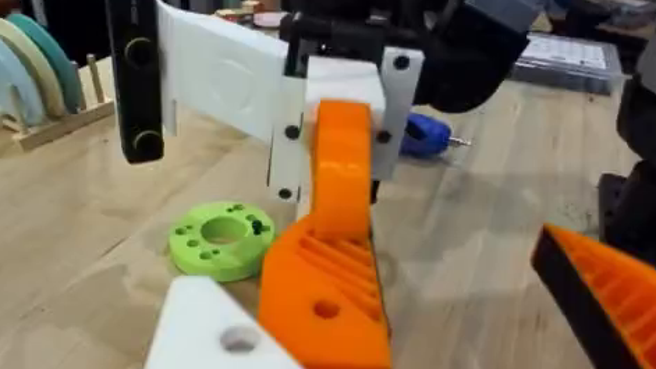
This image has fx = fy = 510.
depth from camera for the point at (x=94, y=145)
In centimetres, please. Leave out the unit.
55.7

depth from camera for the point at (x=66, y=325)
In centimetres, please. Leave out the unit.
34.6

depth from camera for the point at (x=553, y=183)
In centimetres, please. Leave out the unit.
56.5

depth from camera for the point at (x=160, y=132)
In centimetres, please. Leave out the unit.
35.1

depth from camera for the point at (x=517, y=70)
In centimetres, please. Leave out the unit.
80.6

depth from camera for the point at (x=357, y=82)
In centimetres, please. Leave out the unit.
22.0

